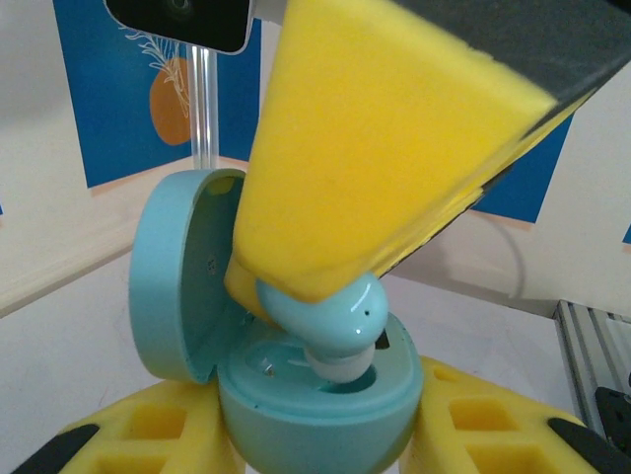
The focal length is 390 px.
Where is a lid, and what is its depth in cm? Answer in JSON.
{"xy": [165, 281], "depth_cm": 5.6}
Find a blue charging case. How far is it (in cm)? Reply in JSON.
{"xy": [292, 422], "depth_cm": 5.8}
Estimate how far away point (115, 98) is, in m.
0.621
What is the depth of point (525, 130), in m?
0.041
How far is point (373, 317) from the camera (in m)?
0.052
